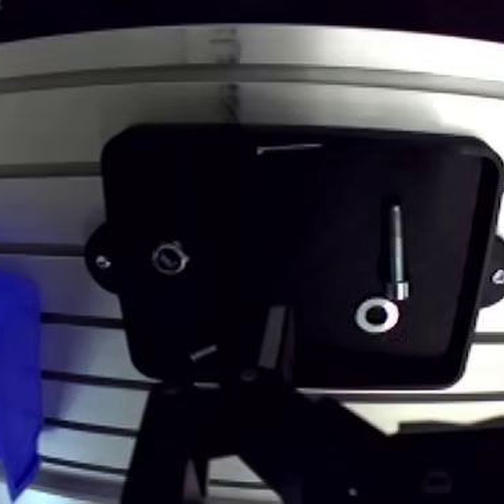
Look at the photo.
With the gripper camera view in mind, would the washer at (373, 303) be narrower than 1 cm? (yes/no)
no
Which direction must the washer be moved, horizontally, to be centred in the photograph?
left
